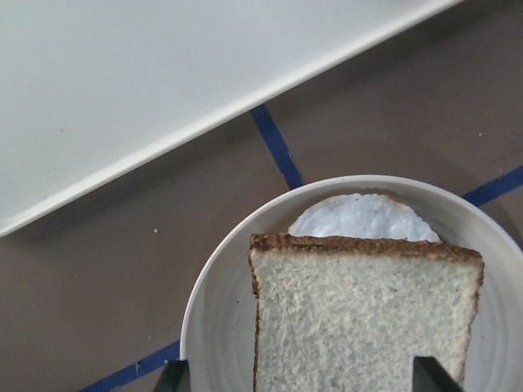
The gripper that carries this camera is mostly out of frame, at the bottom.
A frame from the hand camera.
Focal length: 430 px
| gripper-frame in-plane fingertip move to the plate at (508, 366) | 12.4 cm to the right / 3.4 cm down |
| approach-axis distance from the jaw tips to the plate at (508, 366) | 7.7 cm |
